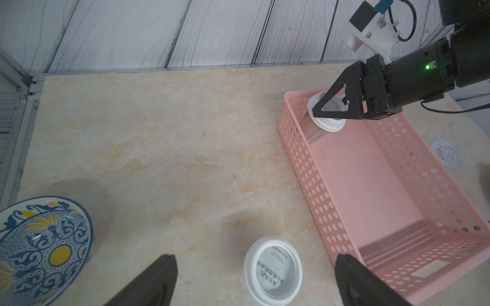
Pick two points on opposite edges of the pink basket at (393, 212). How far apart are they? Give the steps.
Physical size ~ 26.2 cm
Edge pixels: (318, 228), (427, 144)
Apparent size = sqrt((427 - 318)**2 + (228 - 144)**2) = 138 px
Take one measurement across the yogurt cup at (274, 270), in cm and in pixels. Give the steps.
Physical size ~ 6.9 cm
Edge pixels: (243, 270), (302, 270)
Apparent size = 302 - 243 = 59 px
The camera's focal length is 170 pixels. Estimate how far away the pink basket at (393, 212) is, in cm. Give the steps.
Distance = focal length * physical size / apparent size = 170 * 26.2 / 138 = 32.3 cm
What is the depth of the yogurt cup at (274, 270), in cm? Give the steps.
Distance = focal length * physical size / apparent size = 170 * 6.9 / 59 = 19.9 cm
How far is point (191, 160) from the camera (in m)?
0.317
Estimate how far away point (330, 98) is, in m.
0.261
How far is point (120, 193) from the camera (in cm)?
27.2
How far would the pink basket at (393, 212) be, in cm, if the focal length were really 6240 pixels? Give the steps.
Distance = focal length * physical size / apparent size = 6240 * 26.2 / 138 = 1184.7 cm
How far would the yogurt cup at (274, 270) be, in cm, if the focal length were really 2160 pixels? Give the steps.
Distance = focal length * physical size / apparent size = 2160 * 6.9 / 59 = 252.6 cm
